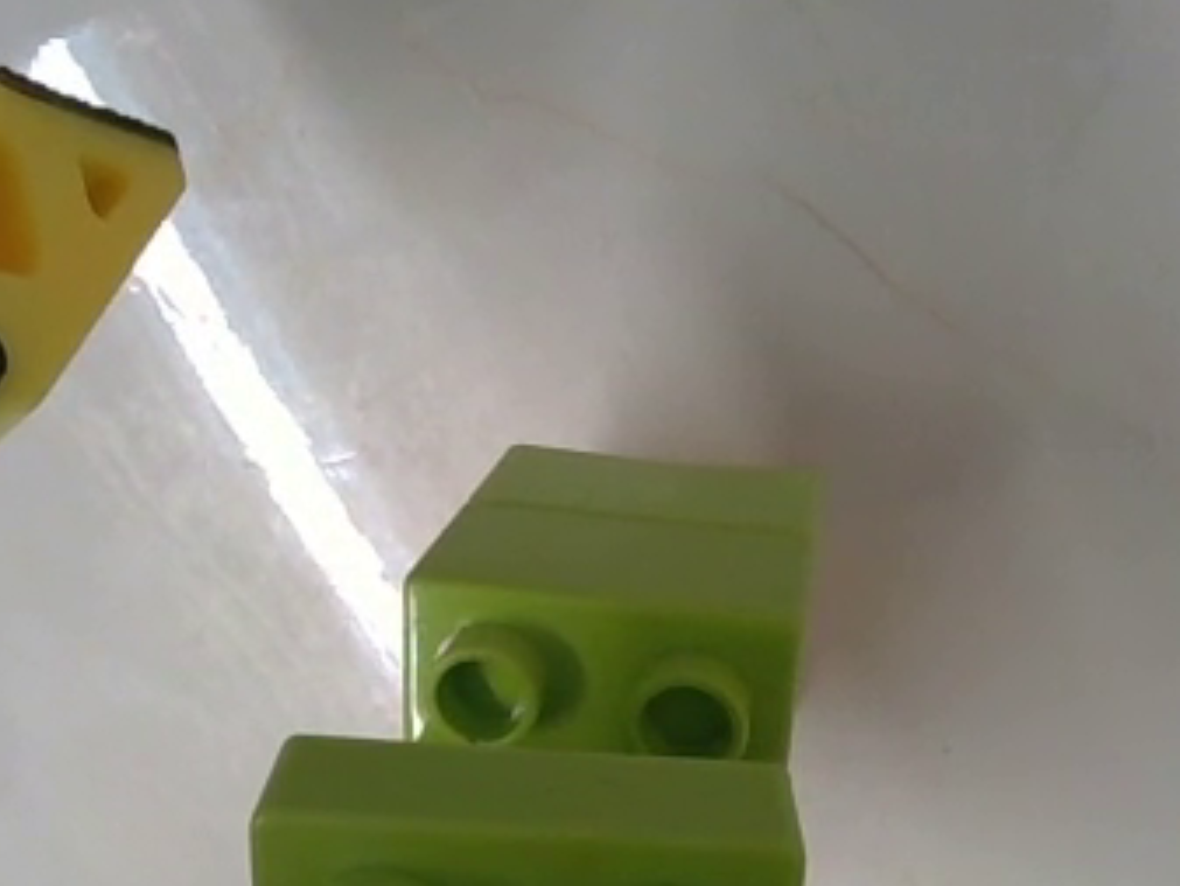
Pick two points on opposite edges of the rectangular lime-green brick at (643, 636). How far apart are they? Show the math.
True size ~ 3.1 cm
Endpoints: (408, 617), (799, 649)
Size in the image = sqrt((799 - 408)**2 + (649 - 617)**2) = 392 px
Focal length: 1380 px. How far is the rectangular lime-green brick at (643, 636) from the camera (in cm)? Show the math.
Depth = focal length * true size / size in the image = 1380 * 3.1 / 392 = 10.9 cm
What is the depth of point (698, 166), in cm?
16.5
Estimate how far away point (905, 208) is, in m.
0.16
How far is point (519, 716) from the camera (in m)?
0.11
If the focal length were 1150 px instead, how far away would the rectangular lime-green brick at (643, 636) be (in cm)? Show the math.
Depth = focal length * true size / size in the image = 1150 * 3.1 / 392 = 9.1 cm
